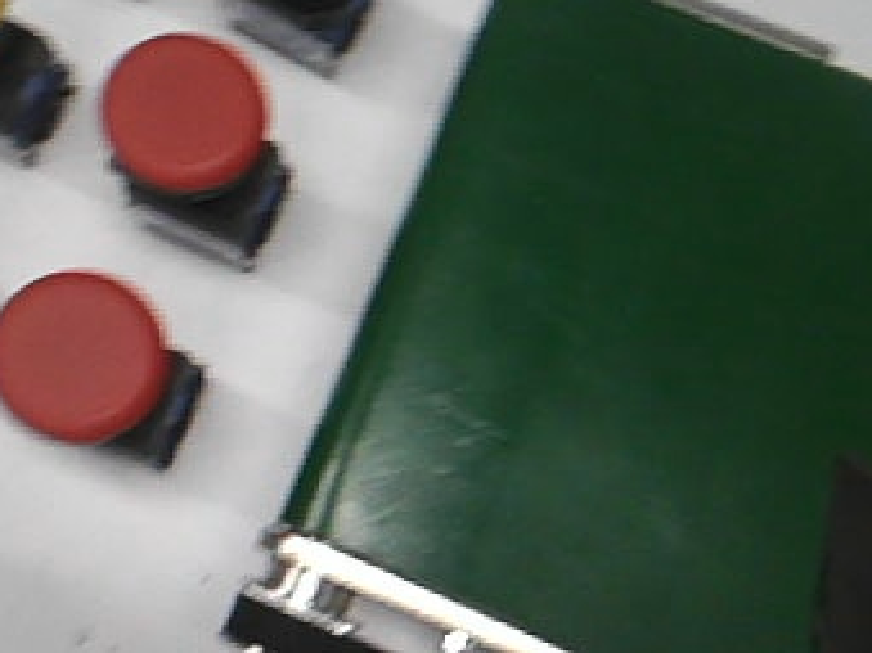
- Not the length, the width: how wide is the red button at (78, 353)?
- Approx. 0.035 m.
